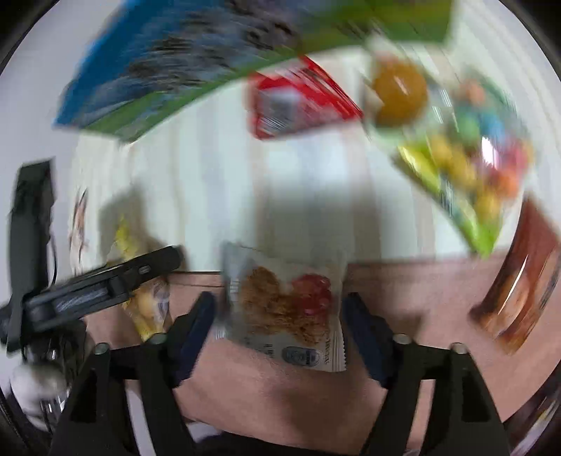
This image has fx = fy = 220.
- camera range to point (234, 215): 5.1 inches
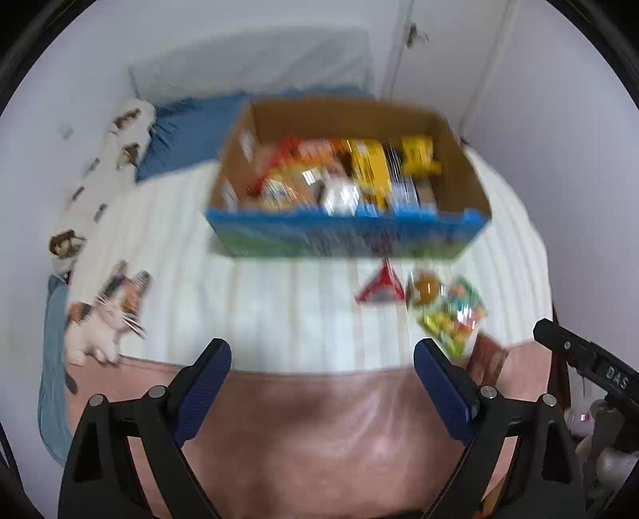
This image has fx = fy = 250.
- camera range to point (467, 87): 50.3 inches
